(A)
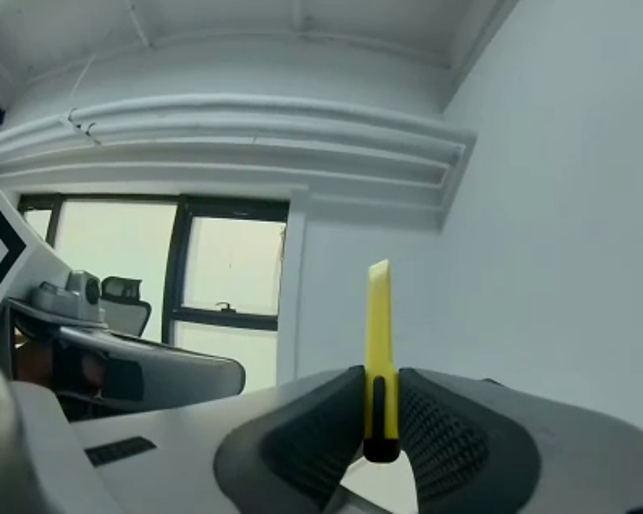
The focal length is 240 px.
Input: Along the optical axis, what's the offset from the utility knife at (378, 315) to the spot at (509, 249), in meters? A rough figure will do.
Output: 0.8
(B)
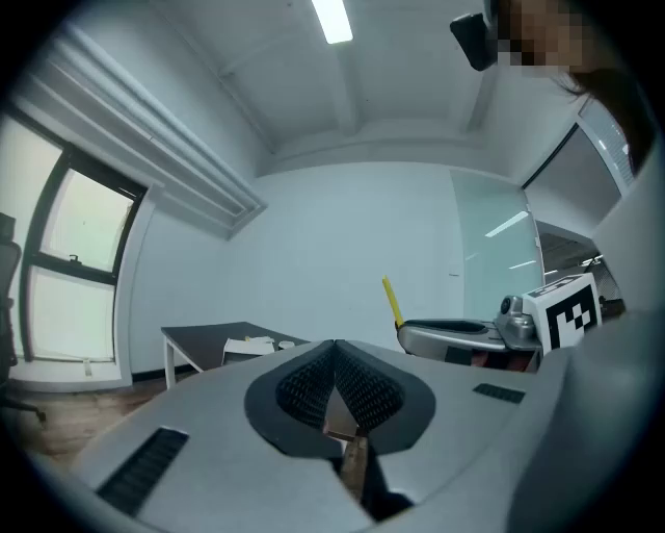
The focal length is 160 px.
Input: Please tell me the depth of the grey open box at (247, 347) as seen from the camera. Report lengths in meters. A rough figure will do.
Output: 0.8
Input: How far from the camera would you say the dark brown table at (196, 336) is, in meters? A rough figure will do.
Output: 0.8
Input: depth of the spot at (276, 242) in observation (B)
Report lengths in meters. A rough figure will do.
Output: 1.6
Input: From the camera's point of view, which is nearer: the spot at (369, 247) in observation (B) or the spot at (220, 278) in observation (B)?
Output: spot at (369, 247) in observation (B)
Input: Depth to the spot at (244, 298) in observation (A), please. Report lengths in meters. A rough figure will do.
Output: 2.0
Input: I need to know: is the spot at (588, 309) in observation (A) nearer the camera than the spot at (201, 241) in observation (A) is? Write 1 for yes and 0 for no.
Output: 1
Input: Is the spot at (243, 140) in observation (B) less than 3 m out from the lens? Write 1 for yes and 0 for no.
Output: 1
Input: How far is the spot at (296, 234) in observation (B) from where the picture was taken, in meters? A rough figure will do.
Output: 1.6
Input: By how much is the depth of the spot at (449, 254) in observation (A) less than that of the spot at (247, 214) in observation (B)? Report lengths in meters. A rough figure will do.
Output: 0.4
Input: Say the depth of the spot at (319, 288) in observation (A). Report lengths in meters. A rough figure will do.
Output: 1.7
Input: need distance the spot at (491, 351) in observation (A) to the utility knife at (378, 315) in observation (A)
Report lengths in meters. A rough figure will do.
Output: 1.2
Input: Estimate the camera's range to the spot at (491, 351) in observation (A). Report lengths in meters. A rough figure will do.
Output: 1.0
